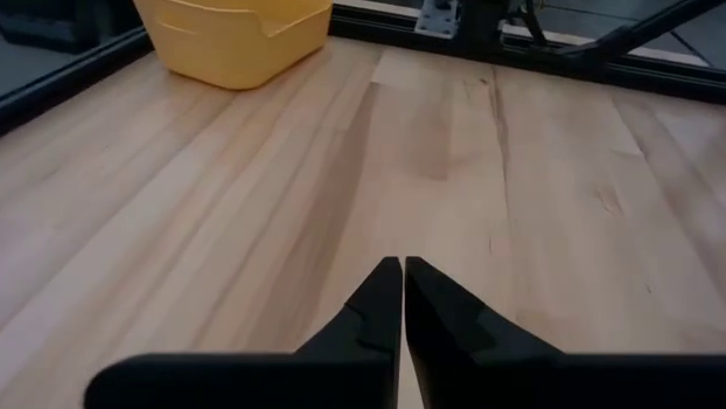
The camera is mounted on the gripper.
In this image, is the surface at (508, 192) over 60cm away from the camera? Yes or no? no
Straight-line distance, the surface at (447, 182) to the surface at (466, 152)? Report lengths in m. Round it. Approximately 0.05m.
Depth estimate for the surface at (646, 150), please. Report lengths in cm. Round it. Looks like 37cm.
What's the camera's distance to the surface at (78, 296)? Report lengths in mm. I'd estimate 198mm.
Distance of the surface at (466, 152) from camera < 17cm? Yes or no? no
